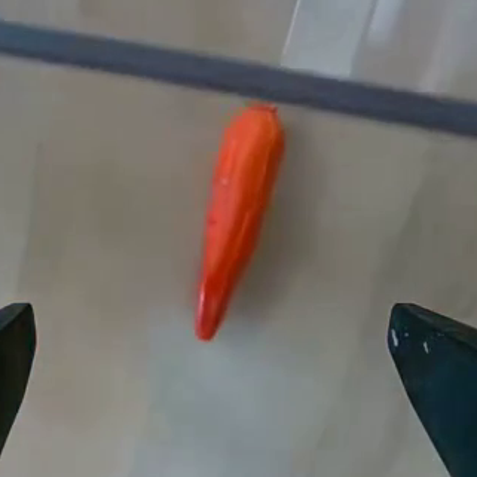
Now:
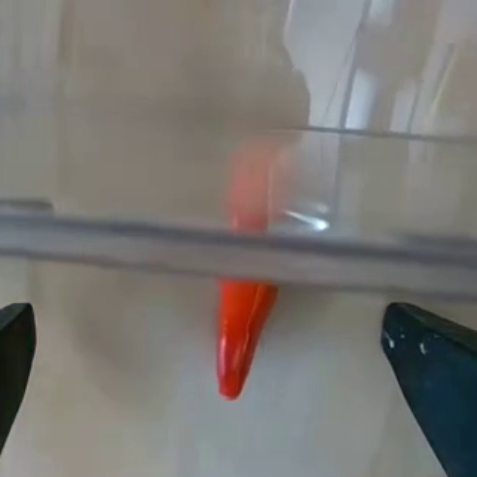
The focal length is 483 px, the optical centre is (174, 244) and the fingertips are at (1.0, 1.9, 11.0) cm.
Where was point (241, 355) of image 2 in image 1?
[216, 305]
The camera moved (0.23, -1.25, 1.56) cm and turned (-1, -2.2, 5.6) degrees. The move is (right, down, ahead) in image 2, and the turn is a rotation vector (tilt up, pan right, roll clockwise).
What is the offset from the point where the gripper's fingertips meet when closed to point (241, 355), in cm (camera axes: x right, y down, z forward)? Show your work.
Same point in image 1: (216, 305)
Lens distortion: small
With the camera's turn undone = (216, 305) rotated by (1, 2.2, -5.6) degrees = (240, 291)
Parallax in y = 291 - 355 = -64 px
Pixels from centre = 291 - 244 = 47 px
Depth = (focal length × move down - pixels from centre × move ahead) / parallax = (483 × (-1.25) - 47 × 1.56) / (-64) = (-603.75 - 73.32) / (-64) = -677.07 / (-64) = 10.6 cm
Right of the camera = (x - centre x) × depth / focal length = (241 - 174) × 10.6 / 483 = 1.5 cm
Down from the camera = (y - centre y) × depth / focal length = (355 - 244) × 10.6 / 483 = 2.4 cm
From the fingertips = (right, down, depth) - fingertips = (1.5, 2.4, 10.6) - (1.0, 1.9, 11.0) = (0.5, 0.5, -0.4) cm
Is that point where the fingertips would close? yes
